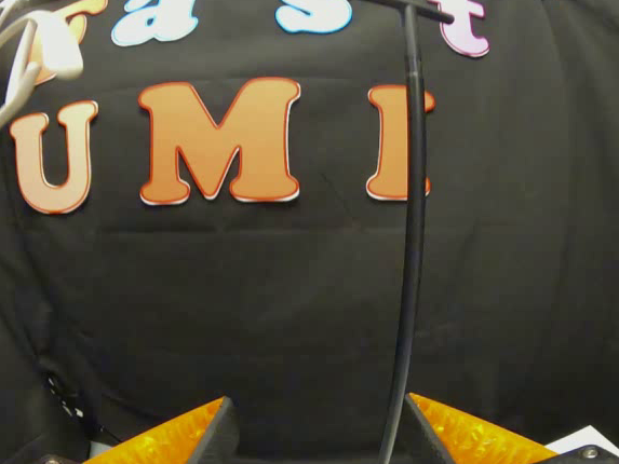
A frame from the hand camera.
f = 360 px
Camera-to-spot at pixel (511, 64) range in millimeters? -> 801
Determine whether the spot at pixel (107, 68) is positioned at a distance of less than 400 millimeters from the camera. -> Nope
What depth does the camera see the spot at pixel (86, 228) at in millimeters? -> 733
